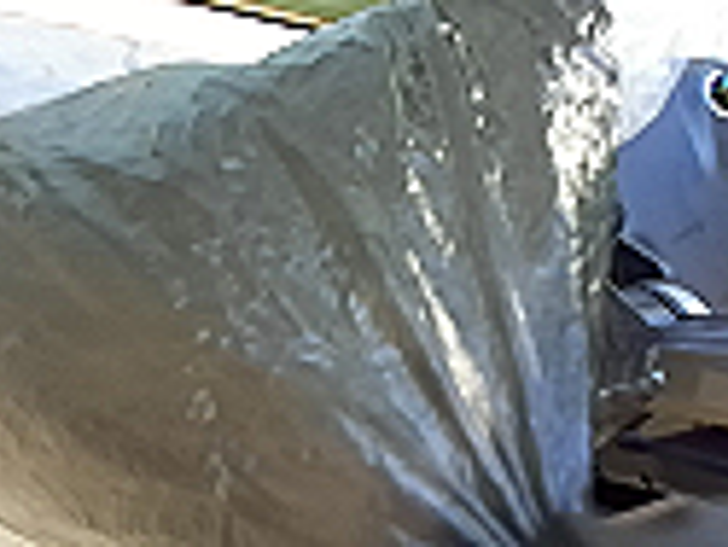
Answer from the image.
please estimate depth for the surface at (486,398)
11.6 centimeters.

the camera and the surface at (398,165) less than 30 centimeters apart? Reply YES or NO.
YES.

Tell me the distance between the surface at (719,293) and the surface at (96,72).
76.7 centimeters.

Which is the more distant of the surface at (544,520) and the surface at (701,491)?
The surface at (701,491).

Tell me how far into the scene the surface at (96,72) sits, measured from the camera.
69.2 centimeters.

